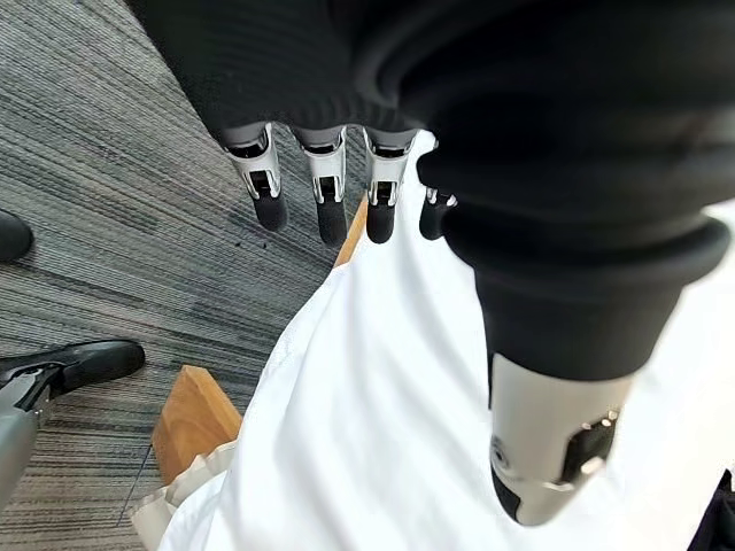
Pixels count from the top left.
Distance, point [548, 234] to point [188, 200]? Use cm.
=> approx 63.2 centimeters
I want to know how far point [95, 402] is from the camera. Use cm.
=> Around 58.2 centimeters.
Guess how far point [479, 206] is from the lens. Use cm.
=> Its depth is about 7.3 centimeters.
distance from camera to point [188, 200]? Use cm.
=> About 58.5 centimeters from the camera.
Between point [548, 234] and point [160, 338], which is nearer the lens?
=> Point [548, 234] sits closer.
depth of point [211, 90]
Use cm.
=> It's 7.9 centimeters away.
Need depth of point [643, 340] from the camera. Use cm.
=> The depth is 7.7 centimeters.
